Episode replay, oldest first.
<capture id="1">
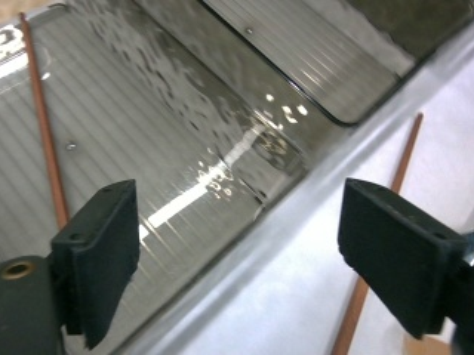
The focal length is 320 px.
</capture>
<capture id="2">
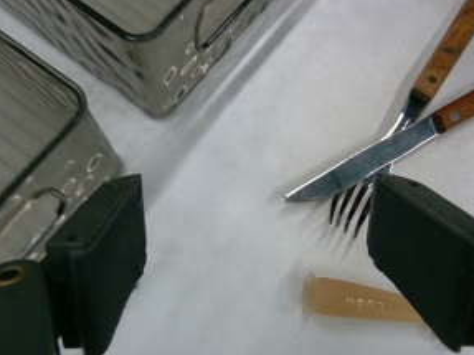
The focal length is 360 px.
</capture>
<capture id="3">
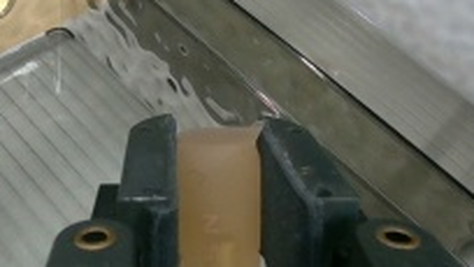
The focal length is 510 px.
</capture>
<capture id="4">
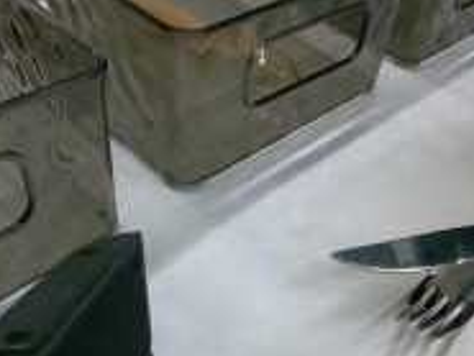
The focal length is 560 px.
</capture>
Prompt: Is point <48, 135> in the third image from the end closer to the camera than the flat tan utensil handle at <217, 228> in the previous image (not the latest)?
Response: no

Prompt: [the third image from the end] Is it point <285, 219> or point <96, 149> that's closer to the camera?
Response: point <96, 149>

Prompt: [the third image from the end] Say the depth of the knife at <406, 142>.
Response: around 21.1 cm

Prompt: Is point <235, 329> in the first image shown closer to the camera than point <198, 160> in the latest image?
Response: yes

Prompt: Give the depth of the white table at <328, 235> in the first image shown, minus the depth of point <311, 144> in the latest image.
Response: -5.6 cm

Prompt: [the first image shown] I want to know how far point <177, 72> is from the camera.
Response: around 20.0 cm

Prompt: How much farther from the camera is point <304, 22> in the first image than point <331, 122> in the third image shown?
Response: 6.2 cm

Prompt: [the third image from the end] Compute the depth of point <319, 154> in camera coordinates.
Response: around 21.3 cm

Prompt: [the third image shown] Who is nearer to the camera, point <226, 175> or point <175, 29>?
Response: point <226, 175>

